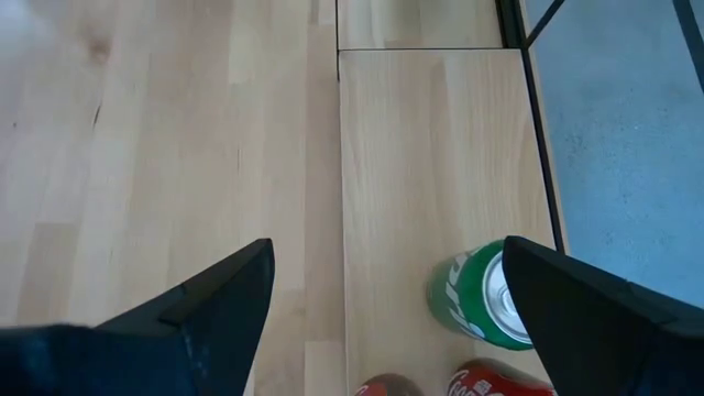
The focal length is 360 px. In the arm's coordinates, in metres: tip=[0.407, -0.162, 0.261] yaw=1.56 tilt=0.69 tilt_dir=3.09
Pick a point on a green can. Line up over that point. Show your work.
Green can: at (470, 303)
Going straight down, the gripper lands at: (354, 299)
Offset right in the picture ≈ 0.063 m
Offset up in the picture ≈ -0.008 m
Picture right, in the arm's axes = (cos(yaw), sin(yaw)) = (cos(1.56), sin(1.56)) = (0.011, 1.000)
Picture up, in the arm's axes = (-sin(yaw), cos(yaw)) = (-1.000, 0.011)
Move = offset right × picture right + offset up × picture up = 0.063 × (0.011, 1.000) + (-0.008) × (-1.000, 0.011) = (0.009, 0.063) m
Goal = tip + move = (0.407, -0.162) + (0.009, 0.063) = (0.416, -0.099) m
Distance to move = √(0.009² + 0.063²) = 0.064 m
Lined up to begin with (within 0.02 m)? 0.064 ≥ 0.02, so no
